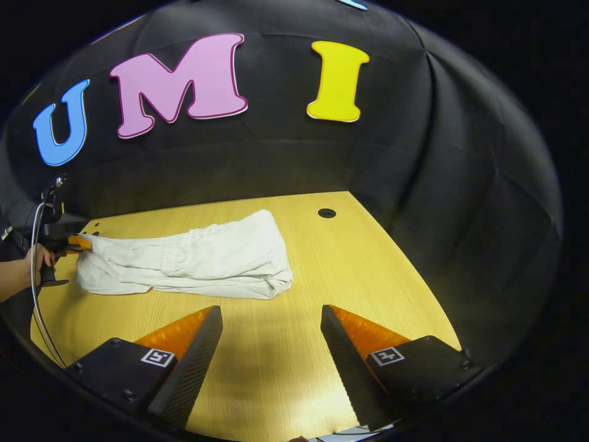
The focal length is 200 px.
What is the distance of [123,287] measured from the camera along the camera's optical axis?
30.7 centimetres

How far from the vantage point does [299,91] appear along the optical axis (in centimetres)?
39.8

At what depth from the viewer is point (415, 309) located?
30.4 centimetres

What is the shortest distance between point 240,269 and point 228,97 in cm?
45.0

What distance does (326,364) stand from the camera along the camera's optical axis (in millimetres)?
228

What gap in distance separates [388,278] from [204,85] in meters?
0.65

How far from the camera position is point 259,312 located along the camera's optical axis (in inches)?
12.41

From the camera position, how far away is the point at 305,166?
603mm

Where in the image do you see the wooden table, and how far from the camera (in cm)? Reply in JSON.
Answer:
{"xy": [266, 368], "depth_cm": 21.8}

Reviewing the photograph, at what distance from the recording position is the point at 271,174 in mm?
597

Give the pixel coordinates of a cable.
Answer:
[33, 283]

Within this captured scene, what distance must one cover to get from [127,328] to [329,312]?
1.304 ft

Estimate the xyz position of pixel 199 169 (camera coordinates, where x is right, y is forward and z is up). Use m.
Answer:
(-0.273, 0.511, 0.175)

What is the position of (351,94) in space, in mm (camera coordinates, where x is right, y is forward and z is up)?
(172, 422, 394)

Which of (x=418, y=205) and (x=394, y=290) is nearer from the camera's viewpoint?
(x=394, y=290)

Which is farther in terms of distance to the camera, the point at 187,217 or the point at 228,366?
the point at 187,217

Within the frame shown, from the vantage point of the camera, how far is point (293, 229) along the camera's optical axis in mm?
538

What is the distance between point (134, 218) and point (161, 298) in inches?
17.23
